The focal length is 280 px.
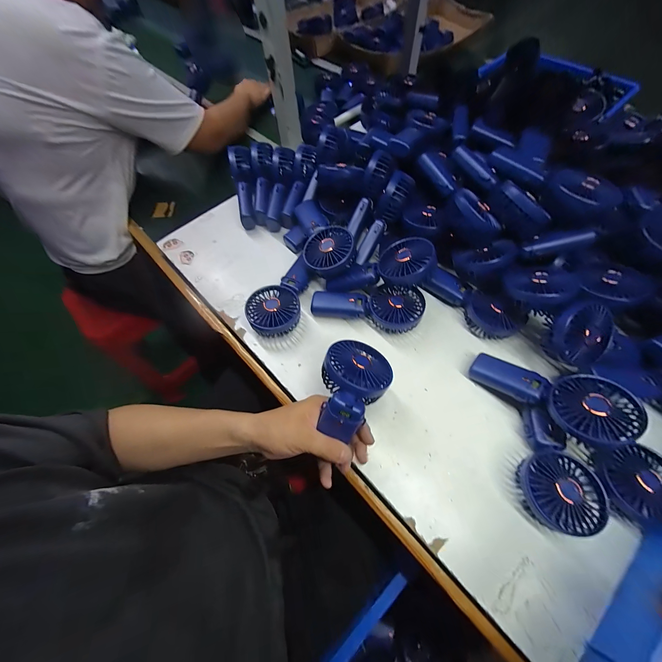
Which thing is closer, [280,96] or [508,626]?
[508,626]

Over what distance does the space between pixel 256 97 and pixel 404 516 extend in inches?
44.73

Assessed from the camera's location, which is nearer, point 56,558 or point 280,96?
point 56,558

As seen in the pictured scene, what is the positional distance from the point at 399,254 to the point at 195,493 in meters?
0.439

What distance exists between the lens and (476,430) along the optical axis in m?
0.398

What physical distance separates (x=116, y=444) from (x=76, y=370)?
98.2 cm

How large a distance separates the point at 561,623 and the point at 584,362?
29.9cm

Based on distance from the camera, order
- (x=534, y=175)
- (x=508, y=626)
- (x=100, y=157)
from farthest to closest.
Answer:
(x=100, y=157), (x=534, y=175), (x=508, y=626)

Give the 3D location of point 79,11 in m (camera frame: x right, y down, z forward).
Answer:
(-0.420, -0.535, 0.472)

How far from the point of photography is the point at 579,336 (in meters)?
0.373

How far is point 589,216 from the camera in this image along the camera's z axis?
15.91 inches

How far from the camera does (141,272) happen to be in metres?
0.846

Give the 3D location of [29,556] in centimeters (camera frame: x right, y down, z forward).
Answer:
(-20.8, 15.6, 19.5)

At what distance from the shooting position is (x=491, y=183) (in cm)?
43.5

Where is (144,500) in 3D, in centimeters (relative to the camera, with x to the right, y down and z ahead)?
(-19.6, 17.8, 29.6)

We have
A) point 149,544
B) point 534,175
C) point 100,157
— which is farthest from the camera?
point 100,157

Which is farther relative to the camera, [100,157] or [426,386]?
[100,157]

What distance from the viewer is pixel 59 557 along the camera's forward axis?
0.682 ft

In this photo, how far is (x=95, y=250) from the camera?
25.73 inches

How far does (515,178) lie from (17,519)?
676 mm

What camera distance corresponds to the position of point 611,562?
331 millimetres

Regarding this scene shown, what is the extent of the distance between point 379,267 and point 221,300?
28.8 centimetres

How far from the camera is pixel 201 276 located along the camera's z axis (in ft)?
1.791
